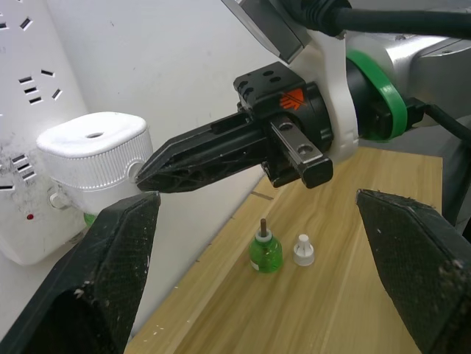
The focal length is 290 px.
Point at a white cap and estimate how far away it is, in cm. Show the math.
Pixel: (303, 250)
Endpoints: (293, 250), (313, 250)
Size in pixels = 313 − 293 = 20 px
True size ≈ 2.7 cm
Distance from the camera = focal length × true size / size in pixels = 290 × 2.7 / 20 = 39.1 cm
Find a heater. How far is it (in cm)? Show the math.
Pixel: (92, 158)
Endpoints: (53, 179), (151, 141)
Size in pixels = √((151 − 53)² + (179 − 141)²) = 105 px
True size ≈ 6.0 cm
Distance from the camera = focal length × true size / size in pixels = 290 × 6.0 / 105 = 16.6 cm
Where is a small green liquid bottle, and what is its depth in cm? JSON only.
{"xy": [265, 253], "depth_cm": 38.5}
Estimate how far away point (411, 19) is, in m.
0.082
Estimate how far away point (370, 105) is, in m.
0.149
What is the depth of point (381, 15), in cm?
8.5
